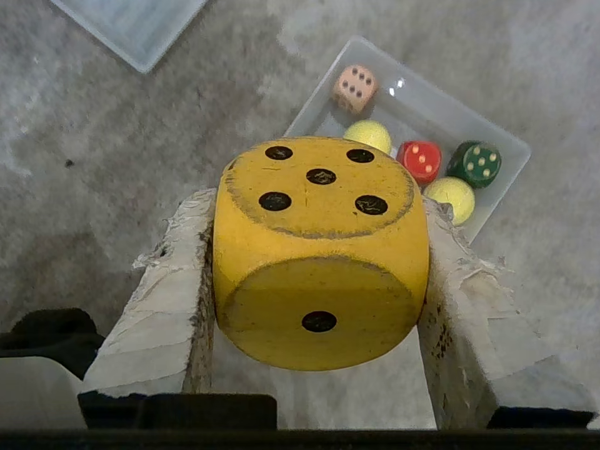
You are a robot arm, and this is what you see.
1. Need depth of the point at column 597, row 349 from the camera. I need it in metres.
0.589 m
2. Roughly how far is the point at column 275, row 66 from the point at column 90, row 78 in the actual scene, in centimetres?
27.8 cm
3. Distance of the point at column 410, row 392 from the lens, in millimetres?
577 mm
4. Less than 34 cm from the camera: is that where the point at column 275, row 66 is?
No
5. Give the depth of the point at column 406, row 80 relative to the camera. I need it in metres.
0.530 m
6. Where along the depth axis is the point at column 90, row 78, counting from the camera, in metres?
0.583 m
